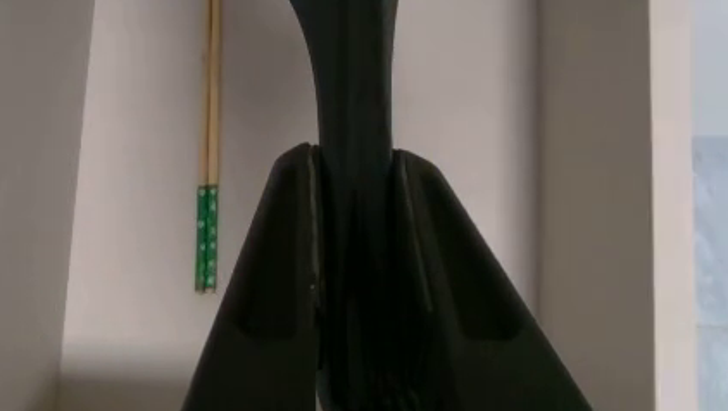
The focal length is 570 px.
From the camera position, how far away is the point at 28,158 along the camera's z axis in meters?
0.315

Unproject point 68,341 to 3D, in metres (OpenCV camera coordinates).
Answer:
(-0.204, 0.093, 0.373)

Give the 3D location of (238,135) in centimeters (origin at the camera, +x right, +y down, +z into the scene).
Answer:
(-9.3, -5.2, 40.8)

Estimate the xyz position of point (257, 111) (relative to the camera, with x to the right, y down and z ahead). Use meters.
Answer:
(-0.080, -0.070, 0.410)

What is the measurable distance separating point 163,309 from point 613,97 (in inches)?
12.33

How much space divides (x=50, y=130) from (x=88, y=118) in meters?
0.047

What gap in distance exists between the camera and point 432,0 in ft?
1.420

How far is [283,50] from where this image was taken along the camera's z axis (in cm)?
41.7

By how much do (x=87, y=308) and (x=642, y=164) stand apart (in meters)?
0.352

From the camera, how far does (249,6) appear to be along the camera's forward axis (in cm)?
41.9

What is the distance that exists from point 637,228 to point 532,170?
0.129 m

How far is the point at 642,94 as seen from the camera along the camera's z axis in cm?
28.4

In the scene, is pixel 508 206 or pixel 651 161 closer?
pixel 651 161

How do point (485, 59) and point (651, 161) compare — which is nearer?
point (651, 161)

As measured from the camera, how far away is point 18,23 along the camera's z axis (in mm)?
296

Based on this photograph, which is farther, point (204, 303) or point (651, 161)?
point (204, 303)

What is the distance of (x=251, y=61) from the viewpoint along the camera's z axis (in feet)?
1.360

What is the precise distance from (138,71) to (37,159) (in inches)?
4.20

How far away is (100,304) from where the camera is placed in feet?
1.245

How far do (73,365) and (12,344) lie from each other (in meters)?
0.067

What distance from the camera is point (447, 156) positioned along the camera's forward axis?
41.5 cm
